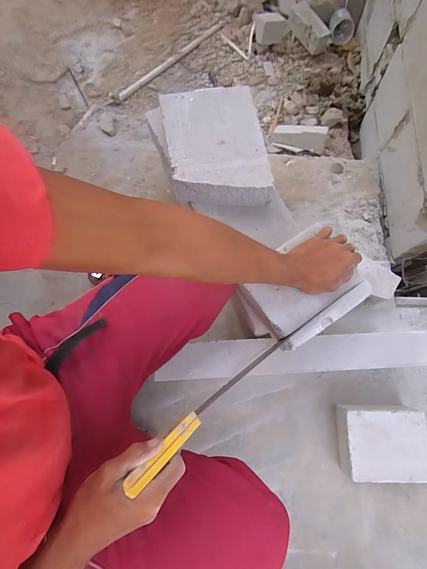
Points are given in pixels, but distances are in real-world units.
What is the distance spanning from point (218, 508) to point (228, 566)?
2.64 inches

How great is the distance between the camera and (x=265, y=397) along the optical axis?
0.70 meters

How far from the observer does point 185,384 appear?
0.72m

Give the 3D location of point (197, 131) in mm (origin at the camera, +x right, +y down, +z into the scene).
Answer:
(-31, -308, 547)

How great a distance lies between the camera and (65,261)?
0.711 feet

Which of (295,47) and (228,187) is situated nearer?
(228,187)

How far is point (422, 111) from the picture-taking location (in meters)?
0.76

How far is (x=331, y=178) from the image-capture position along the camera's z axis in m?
0.90

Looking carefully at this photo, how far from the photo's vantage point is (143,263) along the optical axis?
0.28 metres

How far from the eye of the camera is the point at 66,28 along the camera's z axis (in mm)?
981

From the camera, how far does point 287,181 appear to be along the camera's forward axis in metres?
0.91

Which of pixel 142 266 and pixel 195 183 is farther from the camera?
pixel 195 183

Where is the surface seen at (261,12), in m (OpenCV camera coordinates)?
(0.189, -1.045, 1.041)

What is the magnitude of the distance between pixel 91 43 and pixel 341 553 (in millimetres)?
1728

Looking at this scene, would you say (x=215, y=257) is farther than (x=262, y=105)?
No

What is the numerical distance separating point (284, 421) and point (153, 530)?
406mm

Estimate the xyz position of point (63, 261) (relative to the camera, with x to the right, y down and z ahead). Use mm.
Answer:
(-118, -18, 217)

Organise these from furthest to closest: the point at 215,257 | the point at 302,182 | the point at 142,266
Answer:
the point at 302,182, the point at 215,257, the point at 142,266

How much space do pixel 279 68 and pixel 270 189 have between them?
0.93 metres

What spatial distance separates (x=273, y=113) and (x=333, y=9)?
574 mm

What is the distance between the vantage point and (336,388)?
68.5 cm

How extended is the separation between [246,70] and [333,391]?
1251mm

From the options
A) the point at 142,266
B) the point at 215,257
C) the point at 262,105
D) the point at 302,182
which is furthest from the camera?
the point at 262,105
